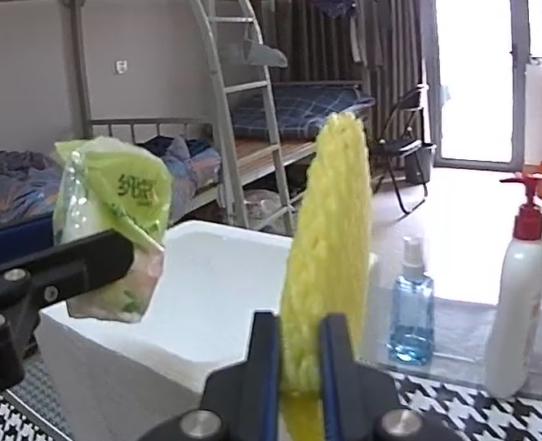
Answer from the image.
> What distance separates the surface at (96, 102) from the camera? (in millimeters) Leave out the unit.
2756
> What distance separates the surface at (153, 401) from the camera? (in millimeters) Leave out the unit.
241
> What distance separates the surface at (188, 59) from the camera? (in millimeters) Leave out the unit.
3388
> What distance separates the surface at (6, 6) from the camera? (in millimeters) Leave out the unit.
2149
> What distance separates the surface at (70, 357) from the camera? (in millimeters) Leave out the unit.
283
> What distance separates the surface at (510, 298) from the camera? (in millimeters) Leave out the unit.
370
